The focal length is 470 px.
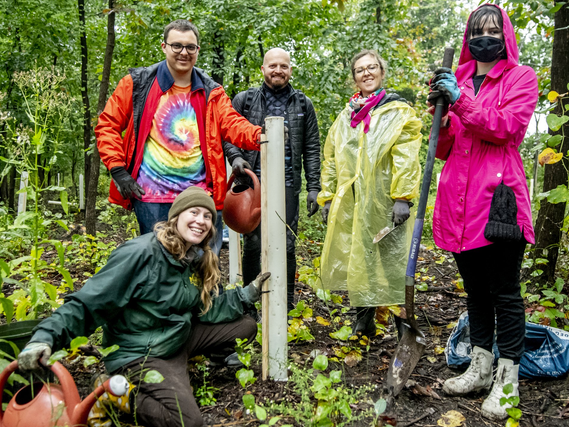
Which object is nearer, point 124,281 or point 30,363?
point 30,363

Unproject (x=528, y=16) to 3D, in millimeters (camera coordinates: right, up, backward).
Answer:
(2023, 1629, -3834)

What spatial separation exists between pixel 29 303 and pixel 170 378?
863mm

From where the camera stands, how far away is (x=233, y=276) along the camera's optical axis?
4.11 meters

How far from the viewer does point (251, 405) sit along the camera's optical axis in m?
2.15

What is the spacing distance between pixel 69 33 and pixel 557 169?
811 cm

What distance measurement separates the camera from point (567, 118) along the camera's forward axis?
7.83ft

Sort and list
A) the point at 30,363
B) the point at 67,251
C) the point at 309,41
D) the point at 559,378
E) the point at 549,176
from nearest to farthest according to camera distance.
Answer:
the point at 30,363, the point at 559,378, the point at 549,176, the point at 67,251, the point at 309,41

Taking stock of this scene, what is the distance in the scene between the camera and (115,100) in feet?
9.27

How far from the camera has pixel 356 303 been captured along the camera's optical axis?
2.88 metres

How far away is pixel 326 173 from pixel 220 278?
1042mm

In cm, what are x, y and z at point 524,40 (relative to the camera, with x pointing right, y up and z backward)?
(779, 559, -1499)

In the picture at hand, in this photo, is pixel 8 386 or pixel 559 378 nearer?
pixel 8 386

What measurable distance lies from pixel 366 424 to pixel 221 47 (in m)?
5.76

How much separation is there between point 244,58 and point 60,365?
5.68 m

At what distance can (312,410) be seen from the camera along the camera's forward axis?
215 centimetres

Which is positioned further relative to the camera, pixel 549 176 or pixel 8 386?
pixel 549 176

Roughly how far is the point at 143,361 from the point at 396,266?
1.55m

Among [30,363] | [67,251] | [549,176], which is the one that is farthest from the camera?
[67,251]

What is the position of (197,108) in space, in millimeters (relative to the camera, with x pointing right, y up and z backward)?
(-537, 650, -2901)

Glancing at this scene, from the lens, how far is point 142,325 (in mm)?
2281

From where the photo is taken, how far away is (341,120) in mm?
3063

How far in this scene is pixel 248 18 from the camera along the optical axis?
640 centimetres
